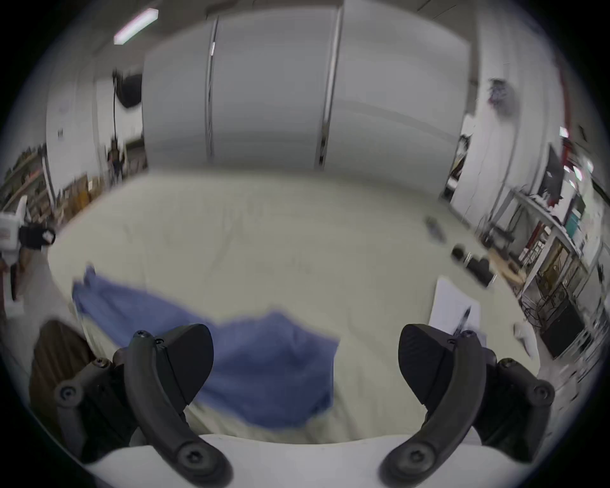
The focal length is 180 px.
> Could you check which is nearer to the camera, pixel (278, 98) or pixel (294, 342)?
pixel (294, 342)
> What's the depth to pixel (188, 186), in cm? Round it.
68 centimetres
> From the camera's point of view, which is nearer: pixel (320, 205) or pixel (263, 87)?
pixel (320, 205)
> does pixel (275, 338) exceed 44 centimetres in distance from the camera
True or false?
false
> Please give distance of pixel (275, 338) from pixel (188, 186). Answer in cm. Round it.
76 centimetres
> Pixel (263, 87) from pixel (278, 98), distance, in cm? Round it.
16 centimetres
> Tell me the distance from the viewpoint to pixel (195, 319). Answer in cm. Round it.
26 centimetres
